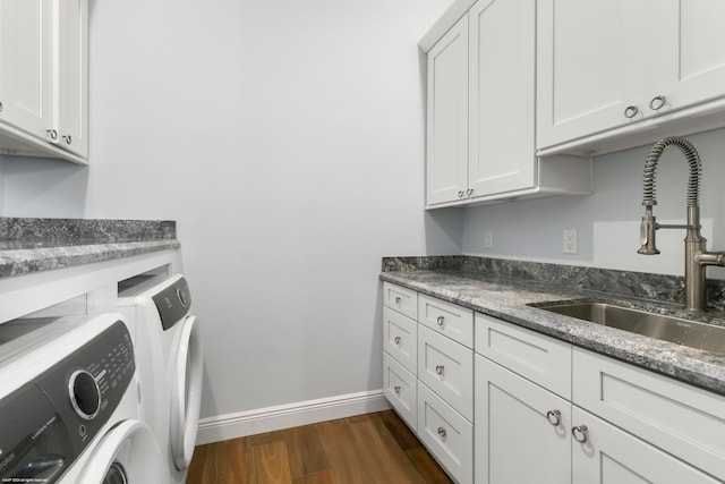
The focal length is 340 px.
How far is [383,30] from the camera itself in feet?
6.88

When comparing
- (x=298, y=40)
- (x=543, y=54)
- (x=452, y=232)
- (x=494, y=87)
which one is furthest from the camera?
(x=452, y=232)

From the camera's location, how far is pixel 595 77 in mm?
1147

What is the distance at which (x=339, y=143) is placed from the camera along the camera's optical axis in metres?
2.03

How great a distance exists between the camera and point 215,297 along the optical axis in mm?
1832

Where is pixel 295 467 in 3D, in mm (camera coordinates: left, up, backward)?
(317, -1060, -1608)

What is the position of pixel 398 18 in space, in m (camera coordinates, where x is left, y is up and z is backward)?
(-0.22, 1.38, -2.12)

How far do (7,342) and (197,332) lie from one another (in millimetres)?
915

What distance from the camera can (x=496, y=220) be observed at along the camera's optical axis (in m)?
2.04

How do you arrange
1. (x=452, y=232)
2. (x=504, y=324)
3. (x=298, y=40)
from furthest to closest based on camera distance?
(x=452, y=232)
(x=298, y=40)
(x=504, y=324)

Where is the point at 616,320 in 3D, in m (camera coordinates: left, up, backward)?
(-0.90, -0.28, -1.21)

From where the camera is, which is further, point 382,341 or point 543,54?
point 382,341

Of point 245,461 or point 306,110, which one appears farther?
point 306,110

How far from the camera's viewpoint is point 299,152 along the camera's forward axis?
1959 millimetres

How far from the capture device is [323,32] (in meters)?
1.99

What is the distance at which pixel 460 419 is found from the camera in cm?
133

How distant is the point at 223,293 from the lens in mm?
1845

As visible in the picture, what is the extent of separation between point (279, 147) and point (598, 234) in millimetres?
1617

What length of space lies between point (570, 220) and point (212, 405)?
2.03m

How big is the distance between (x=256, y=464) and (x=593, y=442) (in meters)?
1.46

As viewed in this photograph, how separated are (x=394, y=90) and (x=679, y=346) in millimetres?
1883

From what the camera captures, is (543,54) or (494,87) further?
(494,87)

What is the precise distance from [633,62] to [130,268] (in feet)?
5.43
